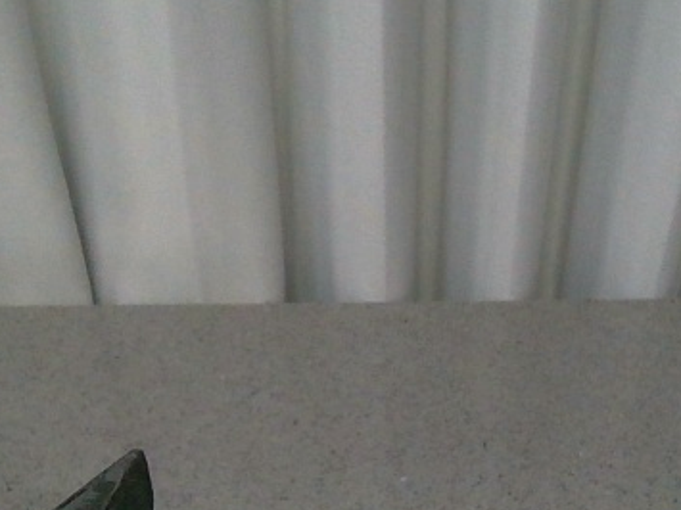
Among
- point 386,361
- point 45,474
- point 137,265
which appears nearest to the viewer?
point 45,474

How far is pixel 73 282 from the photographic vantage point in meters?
0.697

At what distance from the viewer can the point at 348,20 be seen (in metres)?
0.595

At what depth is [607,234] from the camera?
0.703 meters

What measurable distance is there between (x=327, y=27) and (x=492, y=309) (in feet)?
0.922

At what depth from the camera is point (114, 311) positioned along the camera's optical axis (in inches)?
27.28

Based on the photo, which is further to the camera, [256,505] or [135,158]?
[135,158]

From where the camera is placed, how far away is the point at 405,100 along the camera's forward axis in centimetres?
63.6

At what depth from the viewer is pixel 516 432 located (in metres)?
0.529

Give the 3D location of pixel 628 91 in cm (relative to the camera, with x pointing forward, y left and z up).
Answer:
(63.9, -24.3, 13.8)

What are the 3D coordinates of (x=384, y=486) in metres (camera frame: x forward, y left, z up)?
(0.487, -0.029, -0.150)

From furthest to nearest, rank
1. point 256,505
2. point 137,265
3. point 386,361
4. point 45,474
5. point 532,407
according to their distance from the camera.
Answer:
point 137,265 > point 386,361 > point 532,407 > point 45,474 > point 256,505

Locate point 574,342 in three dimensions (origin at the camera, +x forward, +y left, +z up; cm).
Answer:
(63.4, -19.8, -7.4)

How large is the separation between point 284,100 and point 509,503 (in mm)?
371

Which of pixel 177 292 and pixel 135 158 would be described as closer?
pixel 135 158

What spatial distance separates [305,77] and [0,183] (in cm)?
26.0

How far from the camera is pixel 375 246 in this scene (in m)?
0.684

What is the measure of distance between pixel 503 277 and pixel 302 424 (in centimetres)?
26.3

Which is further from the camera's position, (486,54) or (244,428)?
(486,54)

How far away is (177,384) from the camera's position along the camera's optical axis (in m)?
0.593

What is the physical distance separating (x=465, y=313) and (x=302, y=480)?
0.248 meters

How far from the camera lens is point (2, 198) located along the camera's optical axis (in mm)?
643

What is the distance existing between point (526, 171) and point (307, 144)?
0.189 meters
